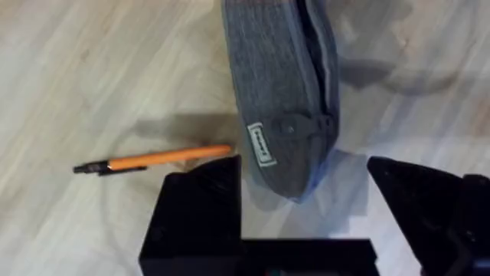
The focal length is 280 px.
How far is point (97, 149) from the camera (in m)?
0.266
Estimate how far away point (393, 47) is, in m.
0.292
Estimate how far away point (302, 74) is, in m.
0.202
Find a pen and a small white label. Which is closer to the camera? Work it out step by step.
Pen: at (135, 163), depth ≈ 25.9 cm
Small white label: at (266, 160), depth ≈ 23.0 cm
Comparison: 23.0 < 25.9
Answer: small white label
